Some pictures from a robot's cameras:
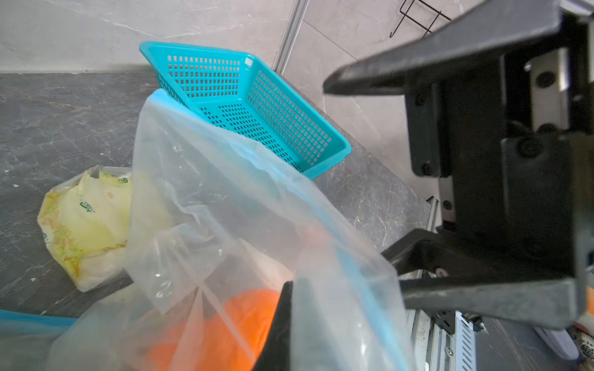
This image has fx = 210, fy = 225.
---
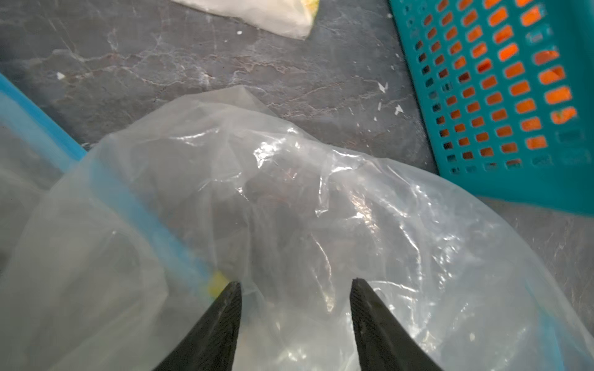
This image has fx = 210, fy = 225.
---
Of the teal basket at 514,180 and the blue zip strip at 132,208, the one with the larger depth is the teal basket.
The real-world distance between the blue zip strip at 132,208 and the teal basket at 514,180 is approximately twenty-three centimetres.
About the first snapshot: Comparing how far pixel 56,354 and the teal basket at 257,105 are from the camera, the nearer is pixel 56,354.
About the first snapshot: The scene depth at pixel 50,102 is thirty-three centimetres.
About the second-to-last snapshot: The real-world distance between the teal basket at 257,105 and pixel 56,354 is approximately fifty-one centimetres.
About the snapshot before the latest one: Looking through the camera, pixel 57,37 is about thirty-six centimetres away.
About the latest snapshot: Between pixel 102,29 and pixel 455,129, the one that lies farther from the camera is pixel 455,129.
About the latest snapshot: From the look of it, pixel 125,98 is eleven centimetres from the camera.
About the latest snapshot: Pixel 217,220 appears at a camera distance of twelve centimetres.
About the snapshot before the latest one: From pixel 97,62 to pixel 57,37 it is six centimetres.
